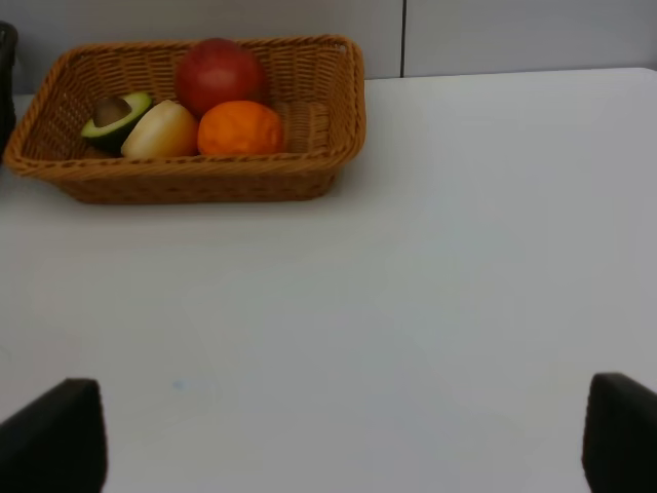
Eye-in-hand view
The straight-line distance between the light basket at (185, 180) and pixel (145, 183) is 3.2 cm.
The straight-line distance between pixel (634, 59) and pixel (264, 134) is 41.0 cm.
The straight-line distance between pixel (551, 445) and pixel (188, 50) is 46.7 cm.
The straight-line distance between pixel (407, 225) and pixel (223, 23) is 28.8 cm.
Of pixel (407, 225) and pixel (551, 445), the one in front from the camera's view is pixel (551, 445).
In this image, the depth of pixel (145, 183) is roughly 49.5 cm.
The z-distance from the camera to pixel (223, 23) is 61.9 cm.
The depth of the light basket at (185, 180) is 49.3 cm.
